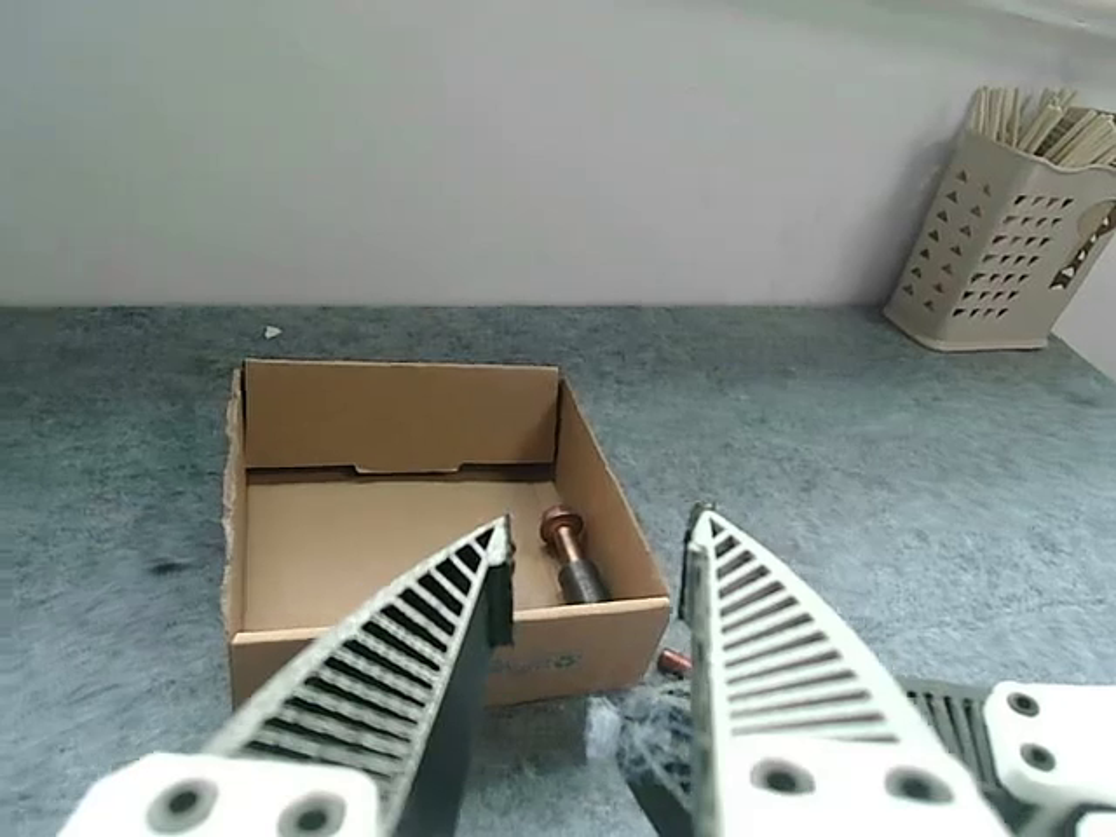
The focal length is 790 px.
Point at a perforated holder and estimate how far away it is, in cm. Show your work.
Position in the image: (1017, 227)
Endpoints: (964, 349), (1047, 161)
Apparent size = √((1047 - 964)² + (349 - 161)²) = 206 px
Actual size ≈ 15.4 cm
Depth = focal length · actual size / apparent size = 790 · 15.4 / 206 = 59.1 cm
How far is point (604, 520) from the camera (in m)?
0.35
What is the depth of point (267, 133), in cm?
42.8
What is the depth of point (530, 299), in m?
0.55
